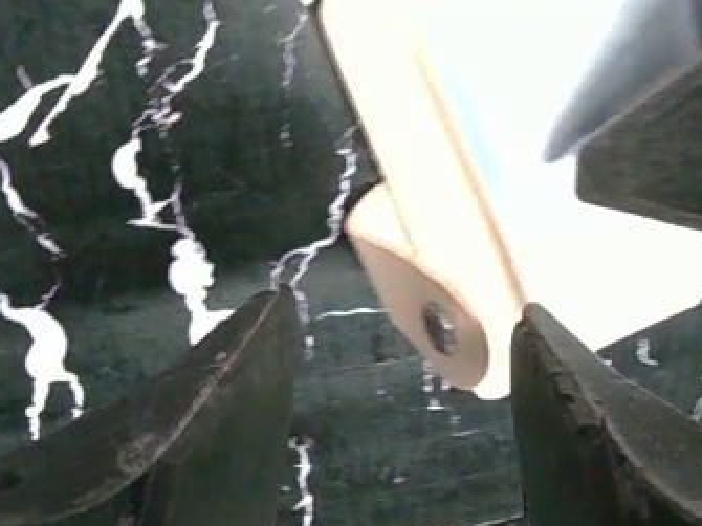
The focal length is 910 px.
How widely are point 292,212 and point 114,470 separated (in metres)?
0.12

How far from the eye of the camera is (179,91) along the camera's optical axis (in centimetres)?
17.5

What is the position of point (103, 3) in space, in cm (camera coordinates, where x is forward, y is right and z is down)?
(16.5, -4.5, -4.7)

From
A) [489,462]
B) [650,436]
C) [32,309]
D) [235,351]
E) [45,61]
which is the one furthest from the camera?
[489,462]

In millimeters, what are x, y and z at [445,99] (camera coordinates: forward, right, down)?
(173, 18, -32)

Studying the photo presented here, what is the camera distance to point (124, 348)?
0.20 meters

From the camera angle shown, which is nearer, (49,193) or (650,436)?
(650,436)

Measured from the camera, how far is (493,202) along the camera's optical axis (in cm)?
17.9

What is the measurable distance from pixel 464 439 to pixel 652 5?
0.11 meters

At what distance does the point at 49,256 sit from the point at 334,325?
62mm

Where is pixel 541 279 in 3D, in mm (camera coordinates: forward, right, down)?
(185, 40, 3)

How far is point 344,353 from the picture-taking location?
21.0 centimetres

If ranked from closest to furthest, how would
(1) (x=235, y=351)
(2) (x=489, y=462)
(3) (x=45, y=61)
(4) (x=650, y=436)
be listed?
(4) (x=650, y=436), (1) (x=235, y=351), (3) (x=45, y=61), (2) (x=489, y=462)

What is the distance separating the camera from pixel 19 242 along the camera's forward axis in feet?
0.60

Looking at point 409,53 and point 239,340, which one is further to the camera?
point 409,53

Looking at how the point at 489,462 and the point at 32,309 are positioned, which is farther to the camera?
the point at 489,462

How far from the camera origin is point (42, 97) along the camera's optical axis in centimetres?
17.1

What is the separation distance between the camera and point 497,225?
0.18 metres

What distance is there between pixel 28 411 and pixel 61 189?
52 mm

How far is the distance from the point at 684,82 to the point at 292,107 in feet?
0.25

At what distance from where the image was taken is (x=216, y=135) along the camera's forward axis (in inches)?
7.11

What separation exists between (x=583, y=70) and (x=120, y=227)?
0.10m

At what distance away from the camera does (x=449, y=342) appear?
18.9 centimetres
